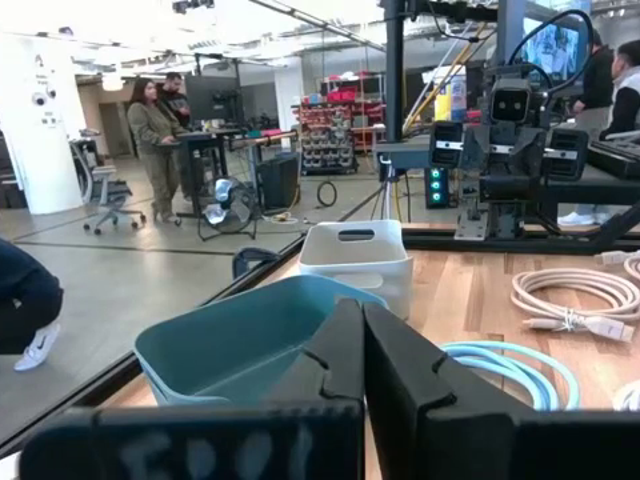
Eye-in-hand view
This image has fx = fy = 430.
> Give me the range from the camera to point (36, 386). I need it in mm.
2002 mm
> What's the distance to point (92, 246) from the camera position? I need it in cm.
380 cm
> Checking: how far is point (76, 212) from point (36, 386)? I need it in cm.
332 cm
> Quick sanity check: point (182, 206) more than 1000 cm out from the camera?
no
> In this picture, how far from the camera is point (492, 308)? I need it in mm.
462 mm
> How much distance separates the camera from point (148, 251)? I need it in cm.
358 cm
